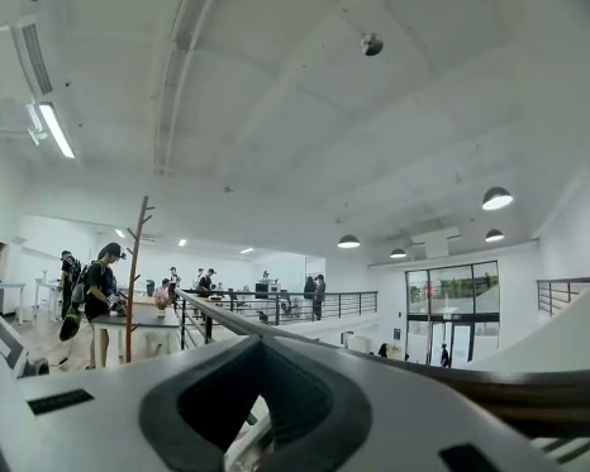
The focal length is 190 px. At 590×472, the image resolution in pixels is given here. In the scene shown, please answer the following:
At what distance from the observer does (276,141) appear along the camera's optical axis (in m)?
3.10

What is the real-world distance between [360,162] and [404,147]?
33.42 inches

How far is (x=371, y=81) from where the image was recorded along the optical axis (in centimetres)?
213.9

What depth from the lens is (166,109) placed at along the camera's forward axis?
82.96 inches

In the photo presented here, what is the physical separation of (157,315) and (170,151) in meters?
2.86

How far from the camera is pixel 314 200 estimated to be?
480.8cm

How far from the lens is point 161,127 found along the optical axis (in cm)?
236.2

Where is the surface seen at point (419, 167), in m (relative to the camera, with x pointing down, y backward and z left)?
(-1.328, -3.404, -2.452)

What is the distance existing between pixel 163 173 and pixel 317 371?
14.763 ft

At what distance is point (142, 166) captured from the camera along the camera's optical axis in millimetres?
3042

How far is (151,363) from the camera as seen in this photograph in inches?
2.01

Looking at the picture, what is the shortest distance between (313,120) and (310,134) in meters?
0.27

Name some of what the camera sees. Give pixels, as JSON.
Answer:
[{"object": "tea bag", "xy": [242, 461]}]

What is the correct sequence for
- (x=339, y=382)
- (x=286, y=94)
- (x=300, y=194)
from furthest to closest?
(x=300, y=194) > (x=286, y=94) > (x=339, y=382)

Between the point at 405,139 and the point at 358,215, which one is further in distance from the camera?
the point at 358,215

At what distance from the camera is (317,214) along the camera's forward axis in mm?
5092

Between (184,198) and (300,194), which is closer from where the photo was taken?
(184,198)

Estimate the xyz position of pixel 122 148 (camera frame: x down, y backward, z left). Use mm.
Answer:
(-1699, -2515, 3118)
